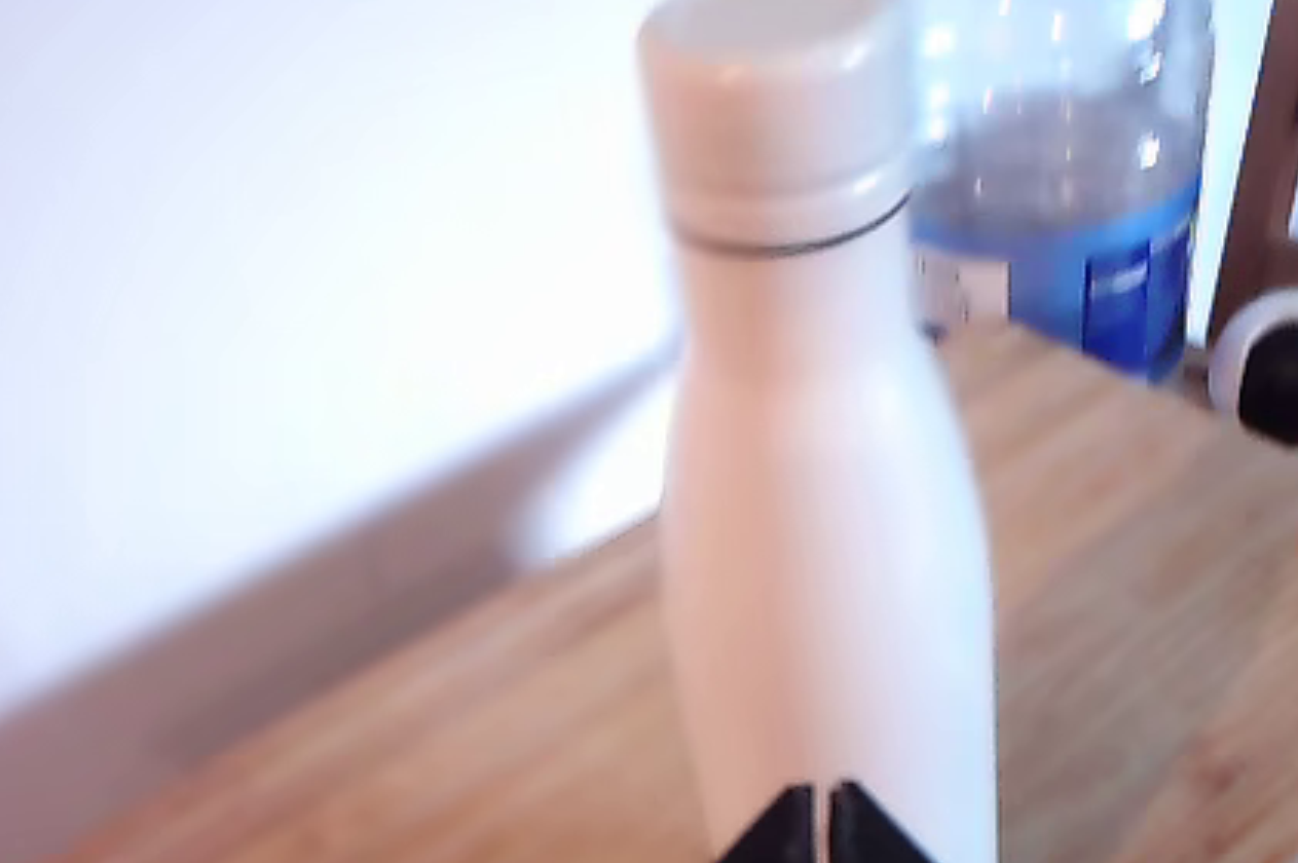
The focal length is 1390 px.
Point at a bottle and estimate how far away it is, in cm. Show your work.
Location: (824, 525)
Opposite edges: (671, 450), (963, 439)
Apparent size = √((963 - 671)² + (450 - 439)²) = 292 px
Real size ≈ 5.4 cm
Depth = focal length · real size / apparent size = 1390 · 5.4 / 292 = 25.7 cm
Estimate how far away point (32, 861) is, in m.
0.578
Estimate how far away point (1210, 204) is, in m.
0.910
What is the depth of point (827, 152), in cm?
20.2
